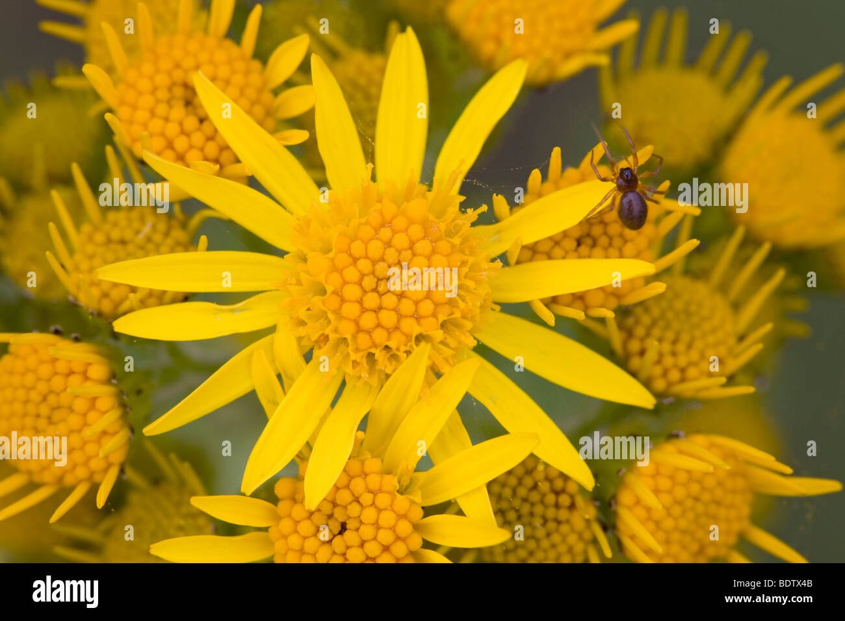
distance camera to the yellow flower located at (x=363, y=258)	4 cm
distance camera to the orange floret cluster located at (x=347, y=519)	4 cm
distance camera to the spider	4 cm
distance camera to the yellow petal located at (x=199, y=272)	4 cm
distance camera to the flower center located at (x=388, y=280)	4 cm
